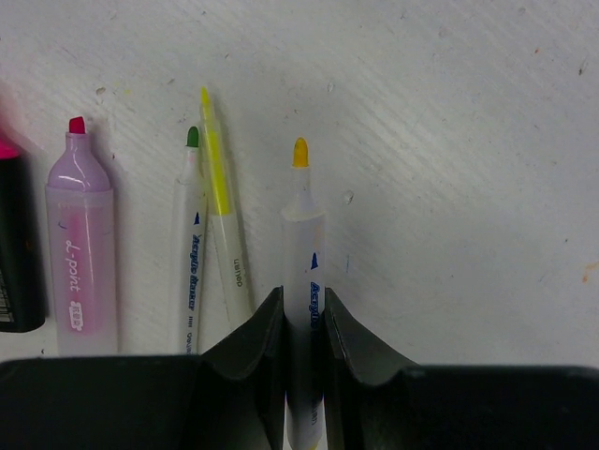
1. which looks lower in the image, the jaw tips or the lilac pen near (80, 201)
the jaw tips
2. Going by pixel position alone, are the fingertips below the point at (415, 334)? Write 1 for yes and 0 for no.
0
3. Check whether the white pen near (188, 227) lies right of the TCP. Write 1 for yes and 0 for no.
0
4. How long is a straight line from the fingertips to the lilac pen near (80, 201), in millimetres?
88
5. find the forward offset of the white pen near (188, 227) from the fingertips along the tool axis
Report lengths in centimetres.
1.0
